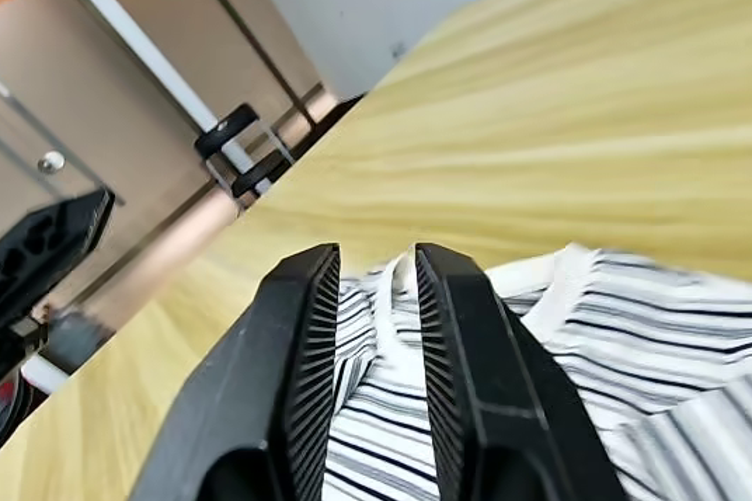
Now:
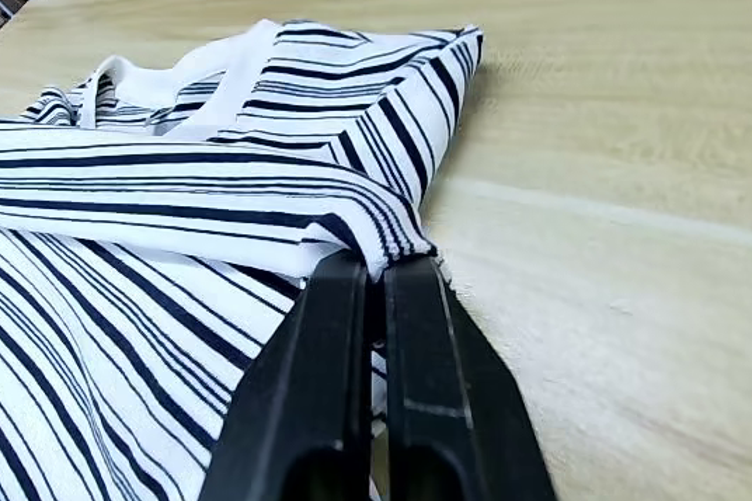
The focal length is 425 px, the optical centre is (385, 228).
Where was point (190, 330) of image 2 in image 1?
out of view
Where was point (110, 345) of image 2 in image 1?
out of view
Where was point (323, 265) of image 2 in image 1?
moved
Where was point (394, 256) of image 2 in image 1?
out of view
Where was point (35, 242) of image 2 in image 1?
hidden
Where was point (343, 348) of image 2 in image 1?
on the gripper
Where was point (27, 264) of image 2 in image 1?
out of view
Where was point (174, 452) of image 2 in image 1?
out of view
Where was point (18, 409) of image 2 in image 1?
out of view
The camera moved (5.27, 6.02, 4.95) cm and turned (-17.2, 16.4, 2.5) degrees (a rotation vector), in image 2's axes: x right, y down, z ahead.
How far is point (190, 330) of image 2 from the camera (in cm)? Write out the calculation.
Same point in image 1: out of view, so can't triangulate
Depth by eye ≈ 13.3 cm
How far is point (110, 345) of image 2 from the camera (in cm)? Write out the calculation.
Same point in image 1: out of view, so can't triangulate
Depth by eye ≈ 14.3 cm
